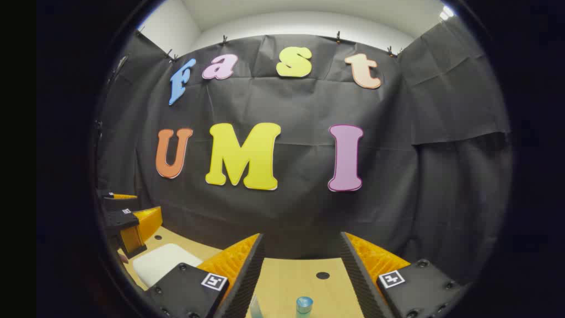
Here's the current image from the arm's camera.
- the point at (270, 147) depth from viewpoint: 0.773 meters.
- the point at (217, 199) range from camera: 0.755 meters.
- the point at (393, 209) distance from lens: 0.716 meters.
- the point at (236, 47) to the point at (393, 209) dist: 1.327 meters.
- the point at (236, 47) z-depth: 0.873 meters.
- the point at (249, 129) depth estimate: 0.794 meters.
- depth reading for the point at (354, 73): 0.816 meters.
